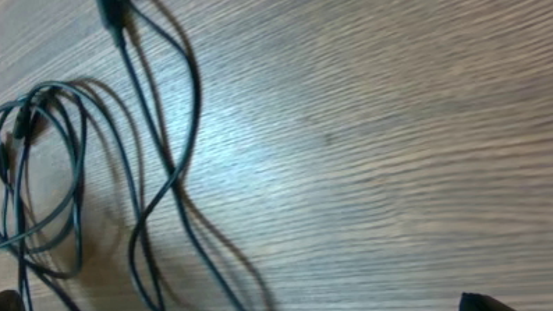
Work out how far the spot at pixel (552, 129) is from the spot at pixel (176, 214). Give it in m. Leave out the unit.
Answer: 0.18
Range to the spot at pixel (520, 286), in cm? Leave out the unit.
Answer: 18
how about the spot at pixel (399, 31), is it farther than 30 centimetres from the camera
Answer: no
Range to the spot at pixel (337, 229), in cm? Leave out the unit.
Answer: 21
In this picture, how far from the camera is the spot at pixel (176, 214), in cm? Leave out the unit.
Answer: 25
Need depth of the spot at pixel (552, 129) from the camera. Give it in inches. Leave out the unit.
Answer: 6
